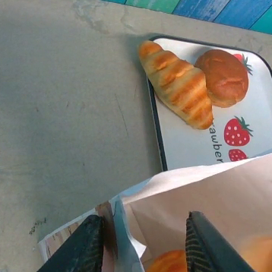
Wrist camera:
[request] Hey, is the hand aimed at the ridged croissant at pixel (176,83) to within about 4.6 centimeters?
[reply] no
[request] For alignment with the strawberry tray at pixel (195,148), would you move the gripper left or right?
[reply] right
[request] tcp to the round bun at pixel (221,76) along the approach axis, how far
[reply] ~36.0 centimeters
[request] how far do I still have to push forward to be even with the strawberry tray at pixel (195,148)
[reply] ~29.8 centimeters
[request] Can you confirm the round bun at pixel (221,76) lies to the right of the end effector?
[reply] yes
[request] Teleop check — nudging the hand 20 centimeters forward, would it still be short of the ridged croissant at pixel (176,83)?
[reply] yes
